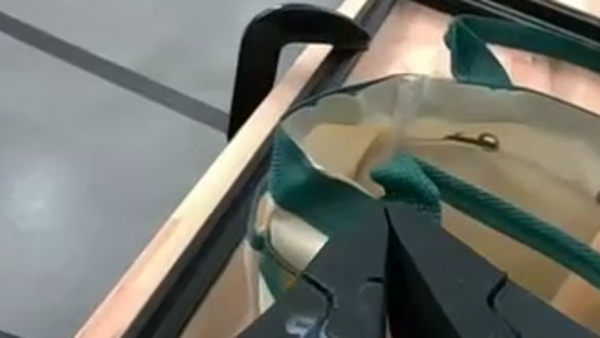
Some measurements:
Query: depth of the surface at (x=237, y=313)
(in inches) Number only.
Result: 12.8
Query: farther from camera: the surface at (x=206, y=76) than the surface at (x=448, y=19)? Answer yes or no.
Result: yes
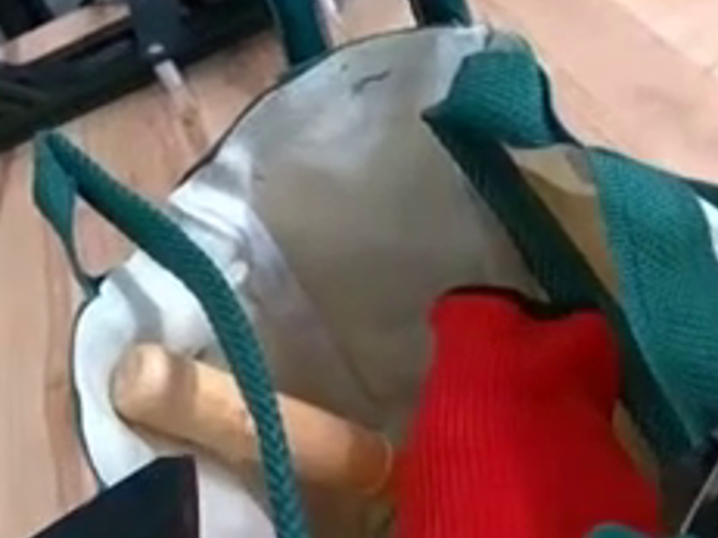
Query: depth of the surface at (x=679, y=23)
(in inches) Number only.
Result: 19.2
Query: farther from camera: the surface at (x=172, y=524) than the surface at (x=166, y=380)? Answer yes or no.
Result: no
